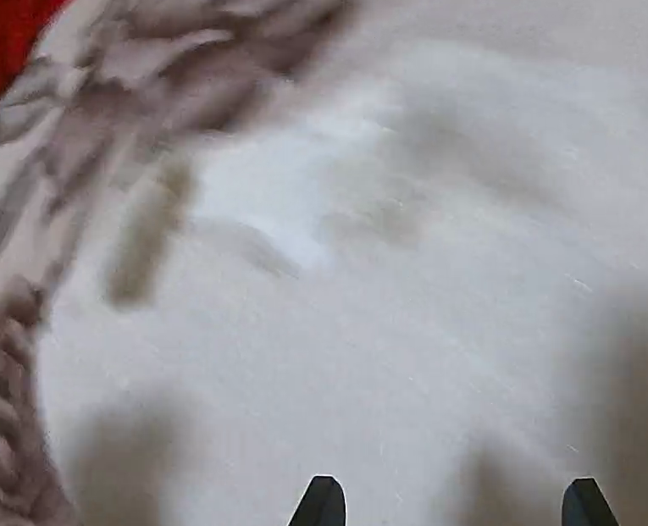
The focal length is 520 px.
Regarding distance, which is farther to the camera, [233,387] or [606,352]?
[233,387]

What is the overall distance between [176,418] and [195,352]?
3.8 cm

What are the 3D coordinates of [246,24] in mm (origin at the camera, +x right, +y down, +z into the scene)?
(-68, -182, 368)

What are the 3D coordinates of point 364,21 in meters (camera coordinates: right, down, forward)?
(0.017, -0.153, 0.306)

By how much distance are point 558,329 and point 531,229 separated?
0.156 feet

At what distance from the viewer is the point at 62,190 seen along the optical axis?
17.69 inches

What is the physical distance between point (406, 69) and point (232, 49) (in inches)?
6.04

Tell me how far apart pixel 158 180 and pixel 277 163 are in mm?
109

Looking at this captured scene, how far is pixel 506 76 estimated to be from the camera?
0.809 feet

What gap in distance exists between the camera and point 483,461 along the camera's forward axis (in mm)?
200

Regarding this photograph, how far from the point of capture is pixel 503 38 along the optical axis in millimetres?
254

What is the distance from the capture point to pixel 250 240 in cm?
29.8

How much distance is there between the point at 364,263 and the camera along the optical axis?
25.6cm

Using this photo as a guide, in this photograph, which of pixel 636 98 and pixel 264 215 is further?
pixel 264 215

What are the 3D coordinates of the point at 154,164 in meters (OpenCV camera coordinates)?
(-0.129, -0.075, 0.373)

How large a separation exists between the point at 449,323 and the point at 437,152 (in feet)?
0.286

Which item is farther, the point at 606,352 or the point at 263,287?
the point at 263,287

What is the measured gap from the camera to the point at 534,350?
0.204 metres

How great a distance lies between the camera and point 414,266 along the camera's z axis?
0.796 feet

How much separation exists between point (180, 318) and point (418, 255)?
14.8 centimetres

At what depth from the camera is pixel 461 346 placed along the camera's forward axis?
0.724 feet
